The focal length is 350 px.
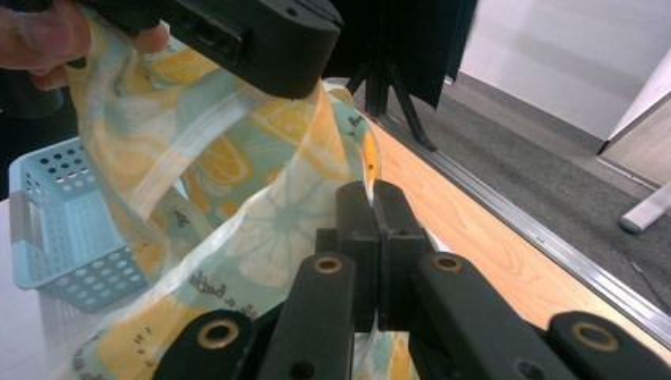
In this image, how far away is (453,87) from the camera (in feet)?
5.905

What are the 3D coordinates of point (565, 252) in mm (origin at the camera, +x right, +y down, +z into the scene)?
(750, 205, 1108)

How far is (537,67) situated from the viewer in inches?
58.00

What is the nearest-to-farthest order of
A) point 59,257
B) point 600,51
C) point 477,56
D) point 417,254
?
point 417,254 < point 59,257 < point 600,51 < point 477,56

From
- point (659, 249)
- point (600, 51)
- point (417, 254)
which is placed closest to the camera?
point (417, 254)

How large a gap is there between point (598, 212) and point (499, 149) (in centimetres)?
42.9

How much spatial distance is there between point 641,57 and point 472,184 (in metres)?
0.695

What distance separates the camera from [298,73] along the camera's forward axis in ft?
0.286

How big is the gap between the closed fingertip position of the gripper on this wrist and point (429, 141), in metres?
1.457

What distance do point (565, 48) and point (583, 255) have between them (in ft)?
2.680

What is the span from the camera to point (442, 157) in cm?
144.1

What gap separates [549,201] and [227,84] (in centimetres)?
142.1

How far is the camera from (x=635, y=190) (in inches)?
50.66

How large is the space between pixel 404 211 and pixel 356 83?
4.913ft

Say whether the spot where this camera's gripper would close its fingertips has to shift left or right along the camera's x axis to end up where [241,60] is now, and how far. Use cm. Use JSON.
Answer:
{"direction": "left", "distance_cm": 3.3}

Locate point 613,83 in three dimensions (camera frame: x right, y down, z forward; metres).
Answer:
(1.041, -0.398, 1.275)

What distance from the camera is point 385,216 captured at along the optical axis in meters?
0.086

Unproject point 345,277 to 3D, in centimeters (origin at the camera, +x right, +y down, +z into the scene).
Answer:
(0.2, 1.7, 6.6)

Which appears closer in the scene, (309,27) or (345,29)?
(309,27)

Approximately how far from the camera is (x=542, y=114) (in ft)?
5.059

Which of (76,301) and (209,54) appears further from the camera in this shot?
(76,301)

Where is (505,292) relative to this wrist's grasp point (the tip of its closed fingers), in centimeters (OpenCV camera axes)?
(18.4, 10.9, 27.4)

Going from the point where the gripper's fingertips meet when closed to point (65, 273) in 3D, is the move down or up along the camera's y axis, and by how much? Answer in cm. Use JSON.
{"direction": "down", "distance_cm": 6.8}

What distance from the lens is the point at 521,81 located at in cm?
156.1

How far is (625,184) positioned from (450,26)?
911mm

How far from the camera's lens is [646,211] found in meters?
1.173
